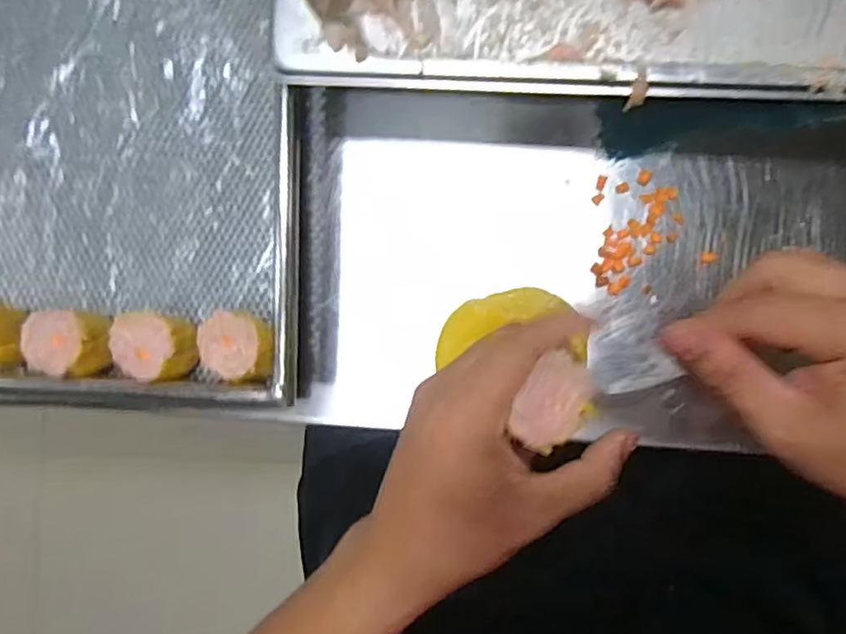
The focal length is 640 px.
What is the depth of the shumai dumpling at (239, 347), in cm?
35.6
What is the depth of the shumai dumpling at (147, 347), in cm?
35.9
